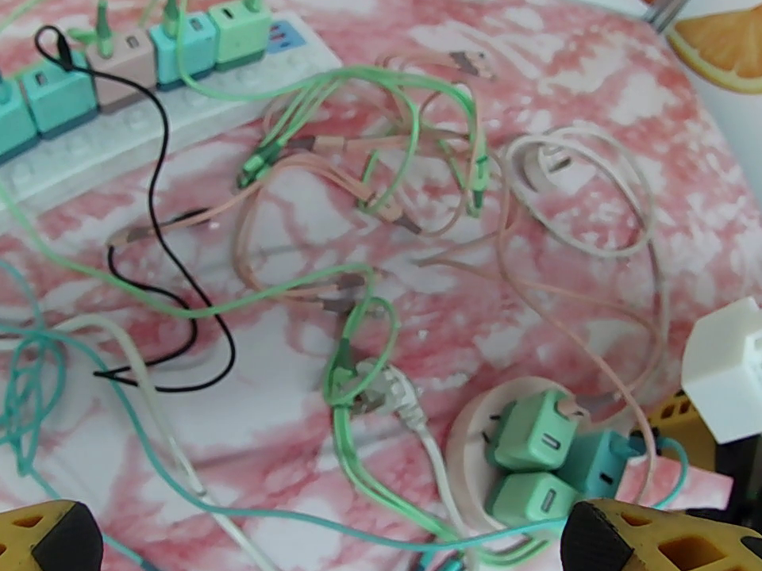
Prompt: If the photo were rotated 180 degrees, which side of the round socket @ (x=473, y=427) would the white power strip @ (x=168, y=123) be on, left or right?
Response: right

Prompt: To slide the white power strip @ (x=168, y=123) toward the centre of the photo, which side of it should you push on, left or right?
Response: left

Prompt: Suppose a grasp at the current spot misses the round socket @ (x=473, y=427). Seen from the camera, which side of the empty grasp is the round socket @ (x=473, y=427) on, left or right?
Response: right

